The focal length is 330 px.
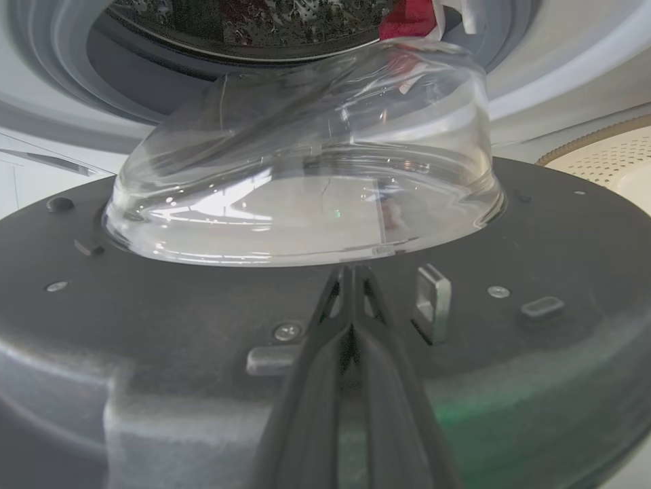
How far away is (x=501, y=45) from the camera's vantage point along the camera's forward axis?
21.3 centimetres

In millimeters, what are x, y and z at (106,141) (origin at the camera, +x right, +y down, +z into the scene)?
(-222, -104, 354)

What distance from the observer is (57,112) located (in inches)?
12.07

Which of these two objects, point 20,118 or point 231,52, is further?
point 231,52

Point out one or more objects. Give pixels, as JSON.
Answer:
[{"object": "metal latch tongue", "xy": [432, 303]}]

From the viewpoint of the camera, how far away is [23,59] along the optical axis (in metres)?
0.226

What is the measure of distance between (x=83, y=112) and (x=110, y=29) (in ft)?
0.248

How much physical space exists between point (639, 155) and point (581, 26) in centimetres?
21.3

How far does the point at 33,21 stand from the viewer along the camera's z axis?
189 millimetres

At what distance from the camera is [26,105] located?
0.289m

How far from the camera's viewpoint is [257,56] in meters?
0.387

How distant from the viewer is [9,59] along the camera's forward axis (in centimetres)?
22.5

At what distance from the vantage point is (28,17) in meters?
0.184

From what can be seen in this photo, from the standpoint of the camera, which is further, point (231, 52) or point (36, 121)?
point (231, 52)

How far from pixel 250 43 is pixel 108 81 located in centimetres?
16.5

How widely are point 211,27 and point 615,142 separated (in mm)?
427

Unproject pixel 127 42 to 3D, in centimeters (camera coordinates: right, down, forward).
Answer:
(-16.9, -17.3, 30.1)

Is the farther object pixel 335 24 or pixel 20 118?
pixel 335 24
